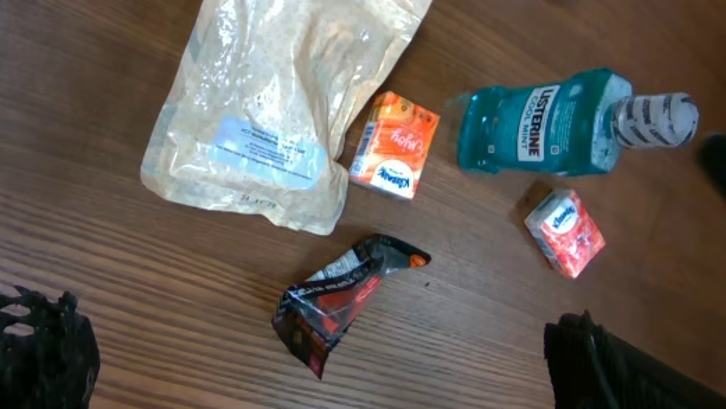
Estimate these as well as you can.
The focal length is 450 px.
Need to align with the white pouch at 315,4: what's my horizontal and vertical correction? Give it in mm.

8 mm left, 43 mm up

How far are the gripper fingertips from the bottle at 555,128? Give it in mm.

278 mm

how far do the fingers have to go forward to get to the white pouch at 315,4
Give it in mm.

271 mm

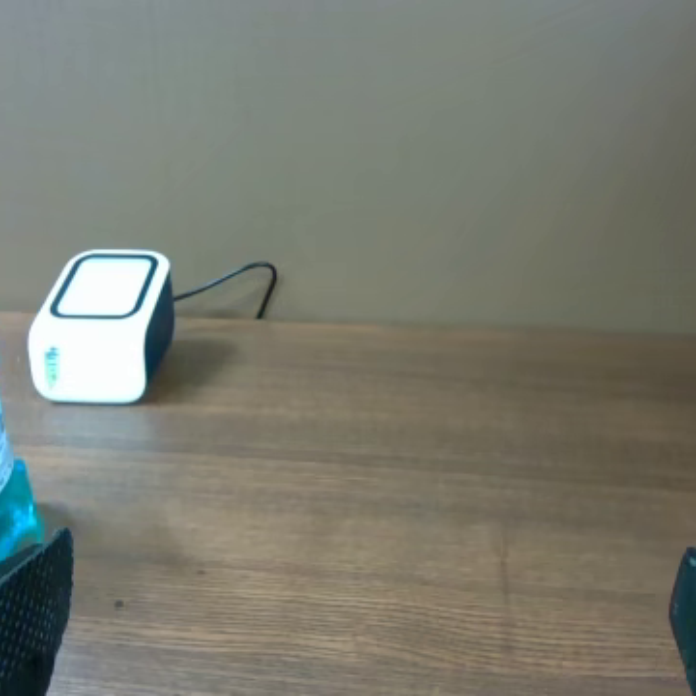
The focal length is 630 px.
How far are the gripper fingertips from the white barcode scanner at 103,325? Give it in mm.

433 mm

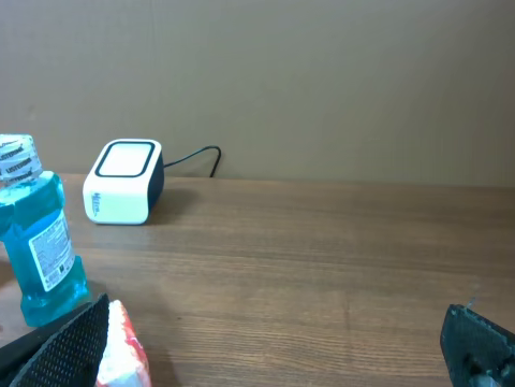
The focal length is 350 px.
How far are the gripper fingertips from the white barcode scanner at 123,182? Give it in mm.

432 mm

